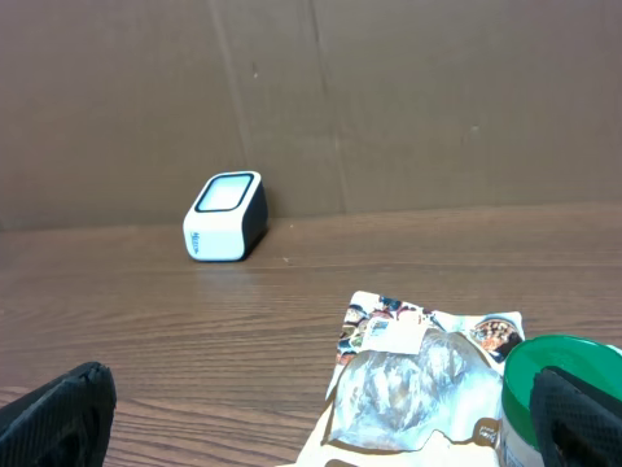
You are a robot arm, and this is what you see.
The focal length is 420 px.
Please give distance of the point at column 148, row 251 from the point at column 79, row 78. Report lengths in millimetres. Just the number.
303
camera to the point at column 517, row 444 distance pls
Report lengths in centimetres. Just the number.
20.8
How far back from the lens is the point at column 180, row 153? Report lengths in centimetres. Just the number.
69.7
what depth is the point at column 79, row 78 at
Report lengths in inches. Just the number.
27.2
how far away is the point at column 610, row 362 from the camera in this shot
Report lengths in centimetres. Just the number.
20.8
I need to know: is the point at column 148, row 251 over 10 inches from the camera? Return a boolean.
True
